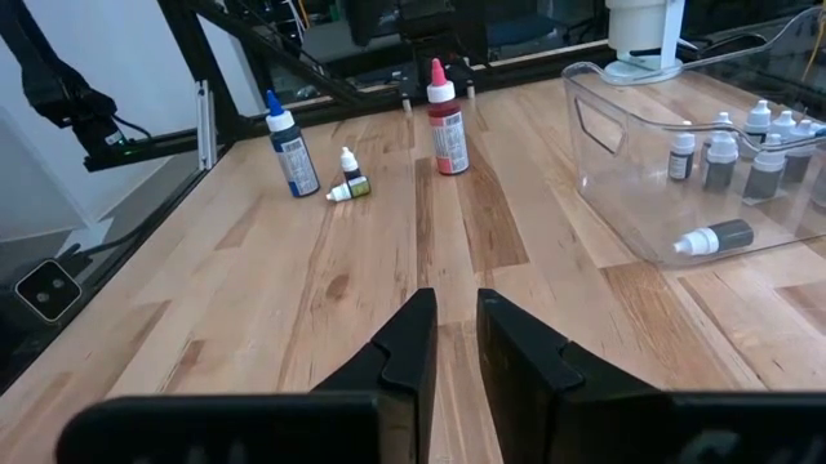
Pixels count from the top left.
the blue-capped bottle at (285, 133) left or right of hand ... Left.
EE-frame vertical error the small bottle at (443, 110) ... Up 0.024 m.
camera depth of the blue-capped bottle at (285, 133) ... 0.454 m.
